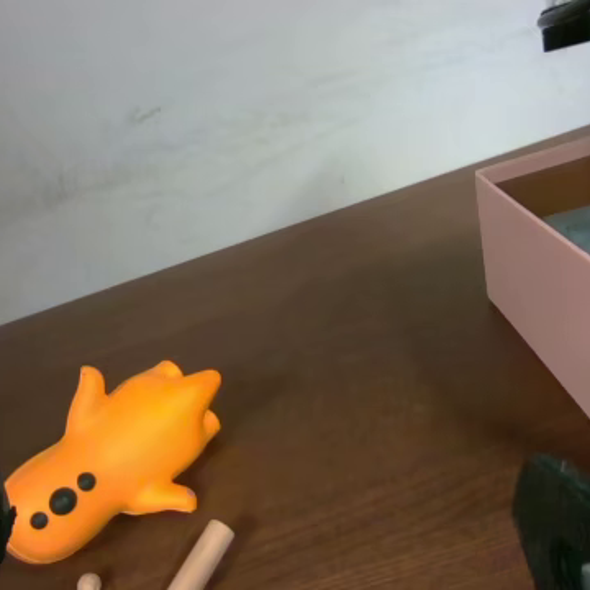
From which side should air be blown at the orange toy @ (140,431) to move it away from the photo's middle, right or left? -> Right.
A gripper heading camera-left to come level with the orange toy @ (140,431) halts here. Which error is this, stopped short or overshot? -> Stopped short.
